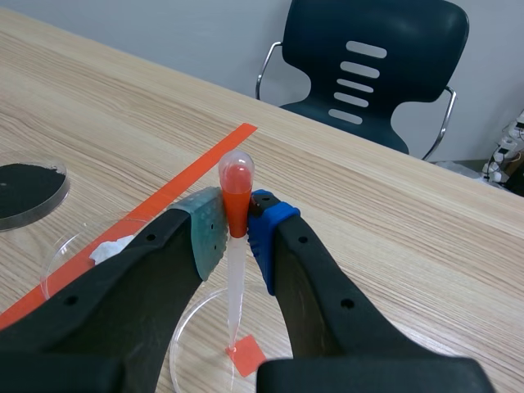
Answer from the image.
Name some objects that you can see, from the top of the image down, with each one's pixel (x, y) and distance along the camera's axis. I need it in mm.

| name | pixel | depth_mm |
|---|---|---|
| dark blue chair | [362, 60] | 878 |
| petri dish with black powder | [32, 184] | 281 |
| orange tape strip | [157, 202] | 287 |
| white crumpled tissue | [105, 250] | 227 |
| clear petri dish | [70, 256] | 236 |
| orange square | [246, 356] | 200 |
| clear petri dish | [199, 360] | 195 |

